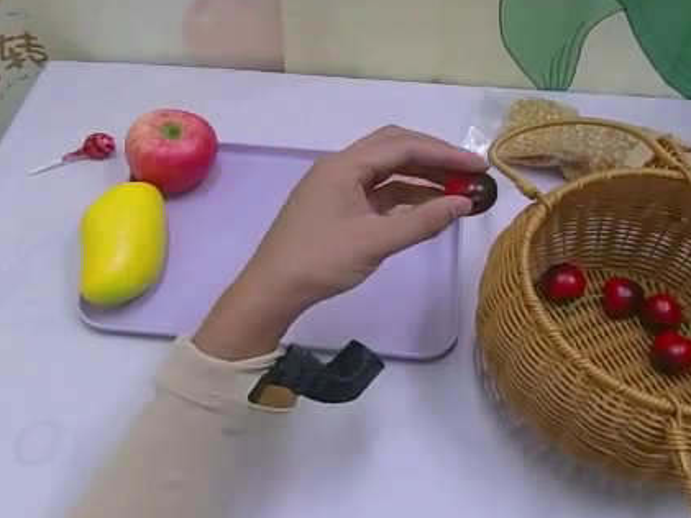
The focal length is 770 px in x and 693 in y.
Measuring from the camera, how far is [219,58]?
2.645 ft

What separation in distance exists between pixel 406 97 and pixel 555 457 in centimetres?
40.6

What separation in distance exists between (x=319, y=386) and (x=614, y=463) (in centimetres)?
19.3

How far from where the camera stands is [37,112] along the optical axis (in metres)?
0.764

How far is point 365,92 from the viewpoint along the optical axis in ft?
2.595

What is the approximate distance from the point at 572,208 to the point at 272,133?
296 mm

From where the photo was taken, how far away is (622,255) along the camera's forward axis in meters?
0.651

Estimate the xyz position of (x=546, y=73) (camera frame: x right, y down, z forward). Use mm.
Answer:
(206, -210, 764)

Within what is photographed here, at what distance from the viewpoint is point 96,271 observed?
24.09 inches

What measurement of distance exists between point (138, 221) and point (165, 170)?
0.058 m

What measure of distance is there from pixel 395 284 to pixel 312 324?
0.077 metres

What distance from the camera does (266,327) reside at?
43.3 cm

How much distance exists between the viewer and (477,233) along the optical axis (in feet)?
2.248

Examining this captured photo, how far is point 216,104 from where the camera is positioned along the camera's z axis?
2.541 feet

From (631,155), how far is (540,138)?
82 mm

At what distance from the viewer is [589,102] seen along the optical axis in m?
0.777

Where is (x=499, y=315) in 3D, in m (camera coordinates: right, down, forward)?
(0.101, 0.040, 0.517)

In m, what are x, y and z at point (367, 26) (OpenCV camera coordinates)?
(0.021, -0.256, 0.741)
